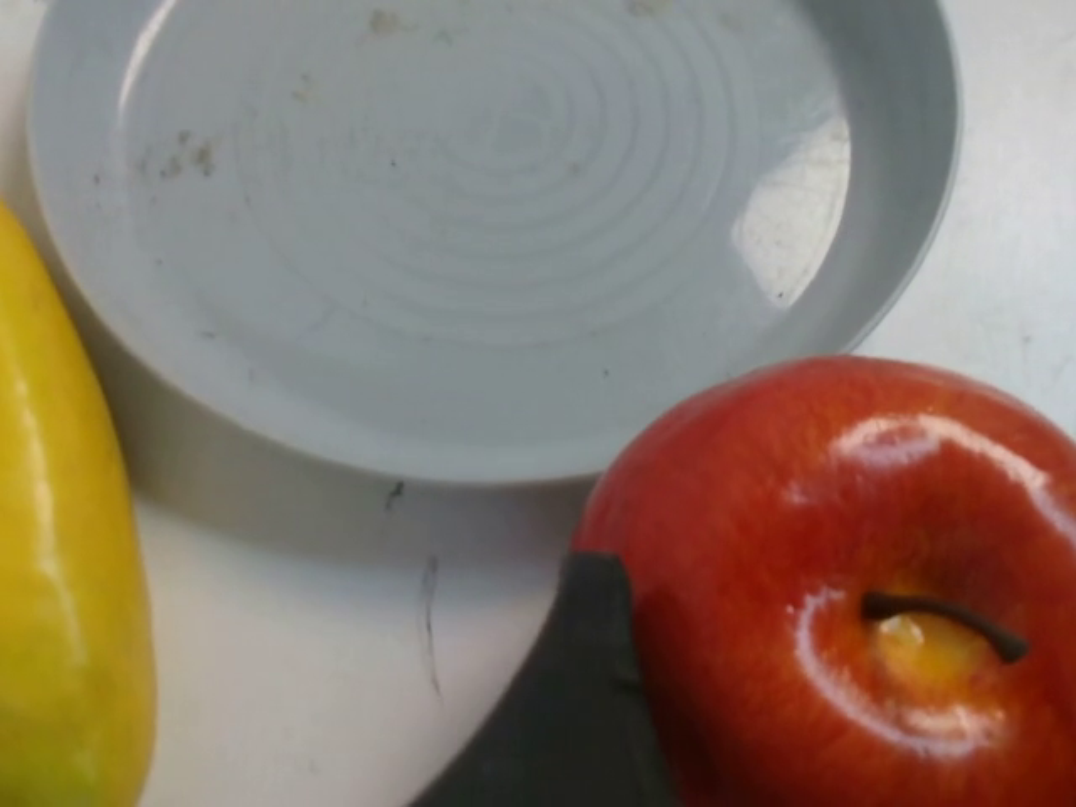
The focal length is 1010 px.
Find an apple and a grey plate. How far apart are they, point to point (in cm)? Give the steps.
Apple: at (843, 530), depth ≈ 10.6 cm
Grey plate: at (449, 239), depth ≈ 21.8 cm
Gap in the image plane ≈ 7.1 cm
Depth gap = 21.8 - 10.6 = 11.2 cm
Straight-line distance = sqrt(gap in the image plane^2 + depth gap^2) = sqrt(7.1^2 + 11.2^2) = 13.3 cm
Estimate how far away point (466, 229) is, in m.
0.219
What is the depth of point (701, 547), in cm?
10.6
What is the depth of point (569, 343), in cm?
20.6
